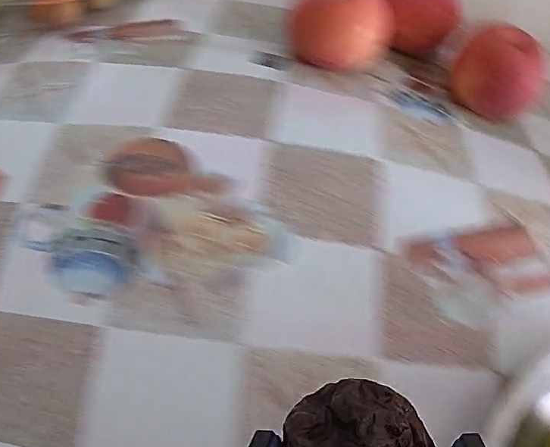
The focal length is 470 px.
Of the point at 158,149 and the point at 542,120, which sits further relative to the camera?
the point at 542,120

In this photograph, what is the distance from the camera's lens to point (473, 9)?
408mm

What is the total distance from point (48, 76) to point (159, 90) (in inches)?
3.34

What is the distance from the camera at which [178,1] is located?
36.2 centimetres

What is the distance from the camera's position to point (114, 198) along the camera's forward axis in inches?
9.23

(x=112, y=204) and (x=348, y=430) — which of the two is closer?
(x=348, y=430)

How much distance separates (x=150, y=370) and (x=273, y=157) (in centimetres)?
13.2

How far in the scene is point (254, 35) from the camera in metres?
0.341

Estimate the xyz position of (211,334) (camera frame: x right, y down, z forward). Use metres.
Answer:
(-0.029, 0.048, 0.201)

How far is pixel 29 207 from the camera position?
226mm

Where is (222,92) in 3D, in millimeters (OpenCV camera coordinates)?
(-35, -83, 286)

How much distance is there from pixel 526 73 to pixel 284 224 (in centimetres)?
20.8

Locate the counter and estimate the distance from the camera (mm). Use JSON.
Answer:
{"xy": [173, 378], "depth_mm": 187}

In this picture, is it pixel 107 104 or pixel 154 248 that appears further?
pixel 107 104

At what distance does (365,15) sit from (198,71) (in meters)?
0.114

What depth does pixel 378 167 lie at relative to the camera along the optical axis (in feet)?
0.872

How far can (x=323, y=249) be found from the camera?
0.232 metres

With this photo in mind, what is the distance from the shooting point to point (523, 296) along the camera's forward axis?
0.760 feet
